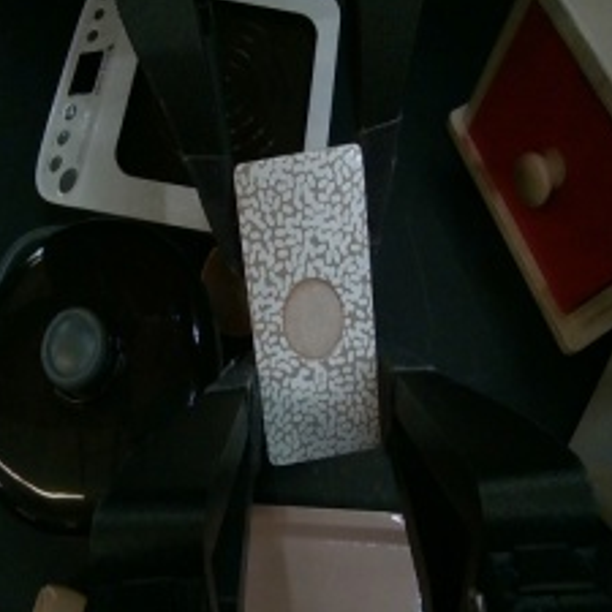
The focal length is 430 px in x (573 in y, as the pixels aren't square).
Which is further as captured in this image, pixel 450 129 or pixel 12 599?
pixel 450 129

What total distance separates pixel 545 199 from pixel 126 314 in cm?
22.5

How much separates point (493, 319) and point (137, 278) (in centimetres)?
21.2

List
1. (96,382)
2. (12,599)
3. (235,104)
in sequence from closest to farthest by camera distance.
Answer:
(96,382) < (12,599) < (235,104)

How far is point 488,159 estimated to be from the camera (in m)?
0.279

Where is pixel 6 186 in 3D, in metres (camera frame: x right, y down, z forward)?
(-0.194, -0.058, 0.271)

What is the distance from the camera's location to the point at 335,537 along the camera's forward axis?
0.781 feet

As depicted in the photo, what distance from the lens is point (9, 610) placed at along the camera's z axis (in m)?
0.219

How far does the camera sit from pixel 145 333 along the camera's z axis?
193 mm

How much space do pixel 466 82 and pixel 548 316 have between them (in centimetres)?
14.3

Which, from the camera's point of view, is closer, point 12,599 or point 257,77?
point 12,599

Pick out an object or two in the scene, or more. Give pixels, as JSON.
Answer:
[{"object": "rice packet", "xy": [311, 306]}]

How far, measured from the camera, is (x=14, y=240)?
0.864 ft

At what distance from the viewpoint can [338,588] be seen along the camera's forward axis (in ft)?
0.760

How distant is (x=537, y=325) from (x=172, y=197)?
23.6cm

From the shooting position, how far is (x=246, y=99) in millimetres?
280

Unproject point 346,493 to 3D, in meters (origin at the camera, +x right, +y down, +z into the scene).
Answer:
(0.023, 0.081, 0.245)

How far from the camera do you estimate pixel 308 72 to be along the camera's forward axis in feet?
0.942
